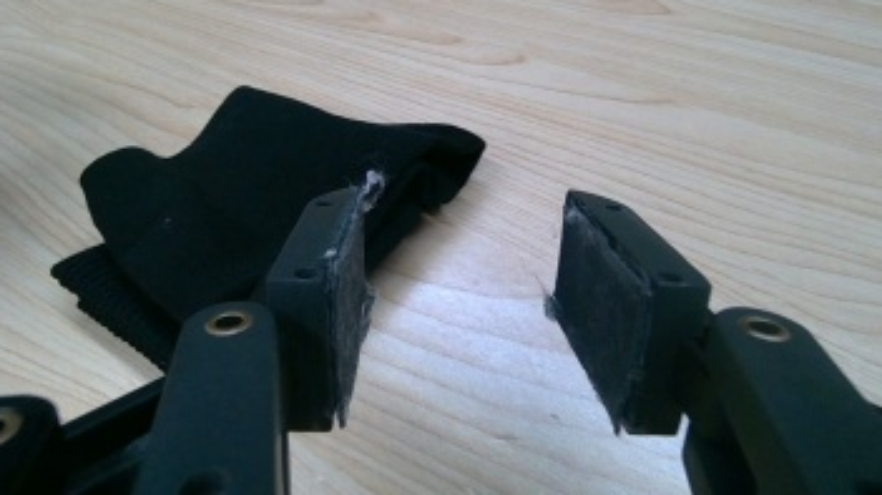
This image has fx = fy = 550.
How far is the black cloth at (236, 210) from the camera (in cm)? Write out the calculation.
True span ≈ 12.5 cm
Opposite edges: (71, 289), (421, 123)
Apparent span = √((421 − 71)² + (289 − 123)²) = 387 px
Depth = focal length × true span ÷ apparent span = 550 × 12.5 ÷ 387 = 17.8 cm
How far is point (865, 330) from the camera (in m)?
0.155
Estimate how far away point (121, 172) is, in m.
0.174
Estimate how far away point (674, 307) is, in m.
0.068
